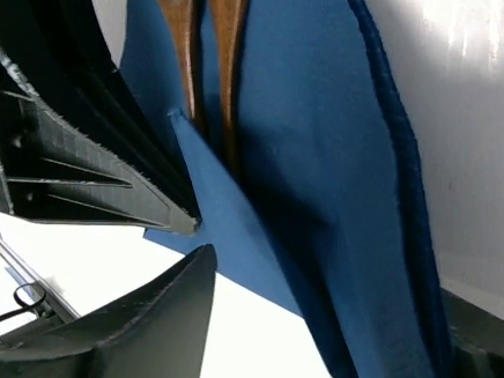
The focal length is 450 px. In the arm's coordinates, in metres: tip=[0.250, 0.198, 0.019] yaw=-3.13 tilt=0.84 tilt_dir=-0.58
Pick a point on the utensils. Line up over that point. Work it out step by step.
Utensils: pixel (219, 15)
Where the gripper would land: (323, 232)
Gap right in the picture ~ -0.047 m
Gap up in the picture ~ 0.070 m
Picture right, in the arm's axes = (cos(yaw), sin(yaw)) = (cos(-3.13), sin(-3.13)) = (-1.000, -0.012)
Picture up, in the arm's axes = (-sin(yaw), cos(yaw)) = (0.012, -1.000)
Move = gap right * picture right + gap up * picture up = -0.047 * (-1.000, -0.012) + 0.070 * (0.012, -1.000) = (0.048, -0.069) m
Goal = tip + move = (0.250, 0.198) + (0.048, -0.069) = (0.298, 0.129) m
Length of the move = sqrt(0.048**2 + (-0.069)**2) = 0.084 m
Lined up already (within 0.02 m)? 0.084 >= 0.02, so no
